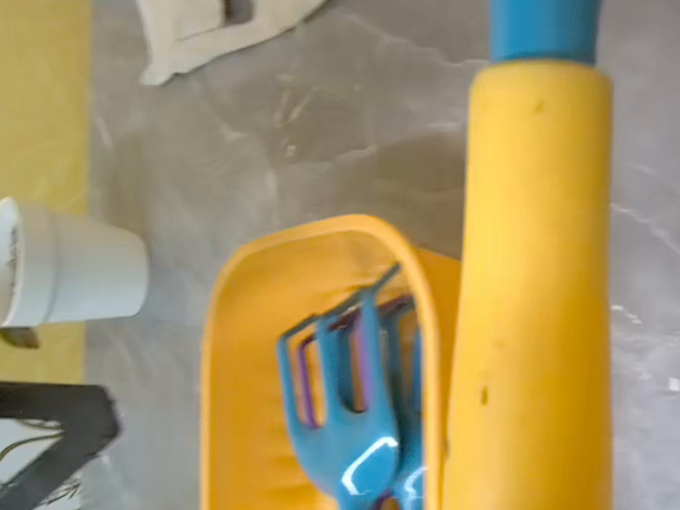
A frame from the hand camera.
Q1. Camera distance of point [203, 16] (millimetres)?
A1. 481 mm

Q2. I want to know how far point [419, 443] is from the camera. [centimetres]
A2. 23.9 cm

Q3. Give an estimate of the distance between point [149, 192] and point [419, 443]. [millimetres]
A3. 401 mm

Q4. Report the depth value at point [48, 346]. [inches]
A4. 28.9 in

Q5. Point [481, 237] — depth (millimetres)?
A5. 70 mm

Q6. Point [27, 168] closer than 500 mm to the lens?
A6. no

